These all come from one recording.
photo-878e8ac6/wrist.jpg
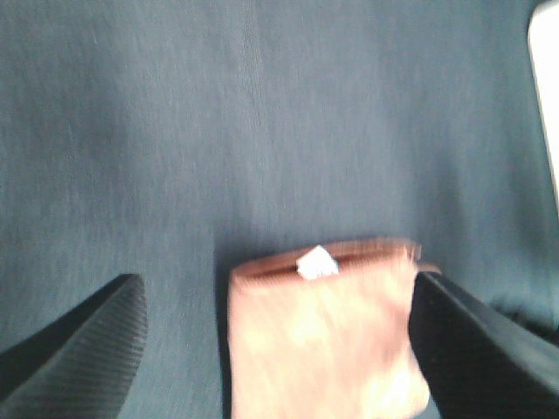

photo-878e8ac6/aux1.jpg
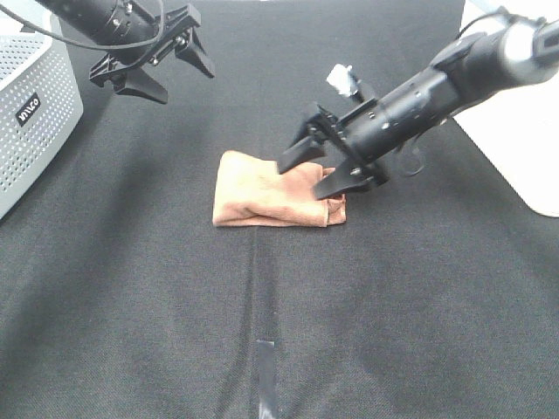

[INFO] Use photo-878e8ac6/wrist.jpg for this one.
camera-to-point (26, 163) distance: 21.1 cm
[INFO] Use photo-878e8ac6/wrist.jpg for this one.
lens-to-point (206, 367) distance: 25.7 cm
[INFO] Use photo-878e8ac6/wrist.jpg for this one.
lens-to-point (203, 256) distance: 25.8 cm
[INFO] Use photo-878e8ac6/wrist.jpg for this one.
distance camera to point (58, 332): 8.5 cm
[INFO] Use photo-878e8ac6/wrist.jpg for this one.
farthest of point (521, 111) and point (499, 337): Point (521, 111)
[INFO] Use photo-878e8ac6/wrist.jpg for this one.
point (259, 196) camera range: 28.0 cm
